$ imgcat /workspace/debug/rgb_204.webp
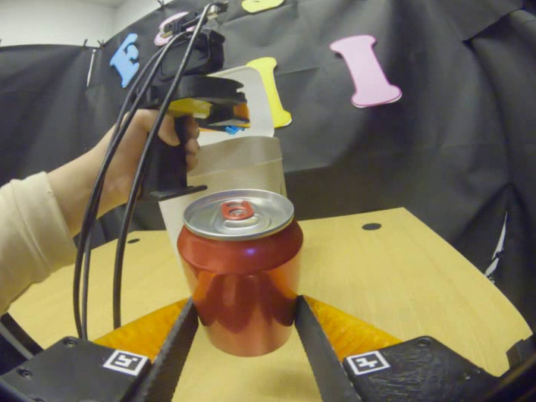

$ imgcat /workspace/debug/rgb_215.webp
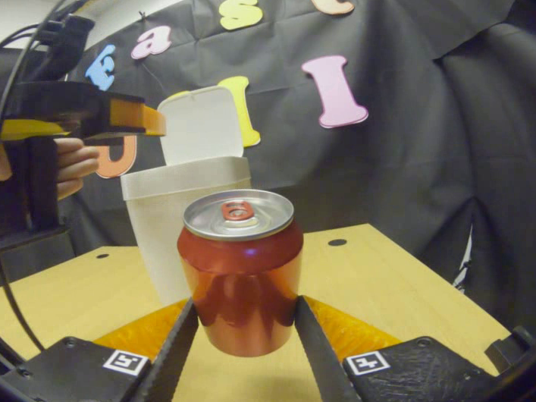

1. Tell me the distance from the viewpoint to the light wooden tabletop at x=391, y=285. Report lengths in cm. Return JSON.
{"result_cm": 37.7}
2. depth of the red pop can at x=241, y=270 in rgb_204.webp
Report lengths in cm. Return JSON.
{"result_cm": 9.8}
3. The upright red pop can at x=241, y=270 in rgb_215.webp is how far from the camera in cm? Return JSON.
{"result_cm": 9.7}
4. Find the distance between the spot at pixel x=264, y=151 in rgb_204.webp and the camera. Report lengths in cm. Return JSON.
{"result_cm": 32.8}
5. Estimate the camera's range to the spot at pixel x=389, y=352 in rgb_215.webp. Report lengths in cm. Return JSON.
{"result_cm": 6.7}
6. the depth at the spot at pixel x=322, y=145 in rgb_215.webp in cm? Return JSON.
{"result_cm": 73.9}
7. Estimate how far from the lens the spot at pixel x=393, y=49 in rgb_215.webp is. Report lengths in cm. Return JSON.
{"result_cm": 61.5}
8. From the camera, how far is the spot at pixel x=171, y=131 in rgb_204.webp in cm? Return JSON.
{"result_cm": 19.4}
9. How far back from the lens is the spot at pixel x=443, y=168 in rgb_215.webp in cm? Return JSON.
{"result_cm": 67.1}
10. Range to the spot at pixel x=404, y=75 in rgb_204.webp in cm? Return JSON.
{"result_cm": 56.9}
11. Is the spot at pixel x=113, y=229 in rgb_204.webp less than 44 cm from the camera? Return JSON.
{"result": false}
